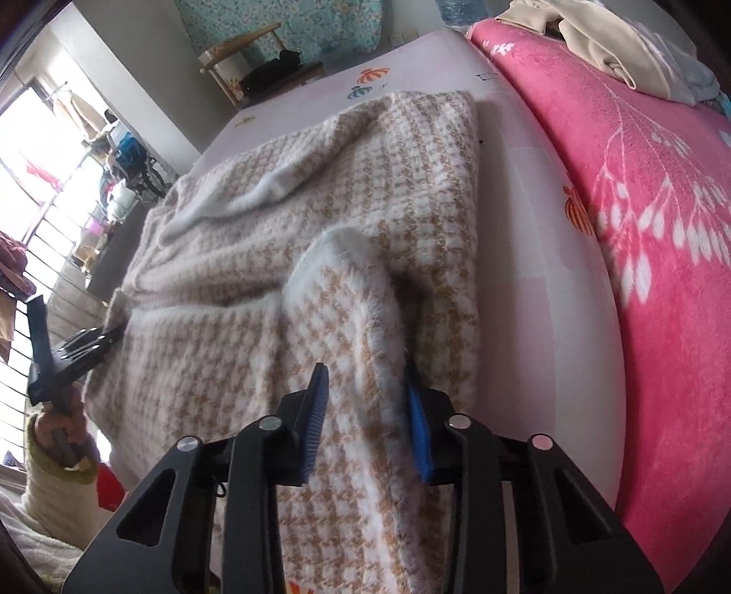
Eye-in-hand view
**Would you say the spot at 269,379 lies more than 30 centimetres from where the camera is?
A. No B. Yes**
A. No

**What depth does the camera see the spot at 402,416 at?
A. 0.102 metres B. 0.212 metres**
A. 0.102 metres

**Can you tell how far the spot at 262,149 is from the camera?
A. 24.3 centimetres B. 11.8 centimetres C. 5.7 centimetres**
A. 24.3 centimetres

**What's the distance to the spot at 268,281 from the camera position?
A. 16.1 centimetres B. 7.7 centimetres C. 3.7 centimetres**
A. 16.1 centimetres

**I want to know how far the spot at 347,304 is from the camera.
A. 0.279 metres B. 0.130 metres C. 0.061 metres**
B. 0.130 metres

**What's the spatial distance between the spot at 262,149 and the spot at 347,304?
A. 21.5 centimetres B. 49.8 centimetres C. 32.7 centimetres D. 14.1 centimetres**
A. 21.5 centimetres

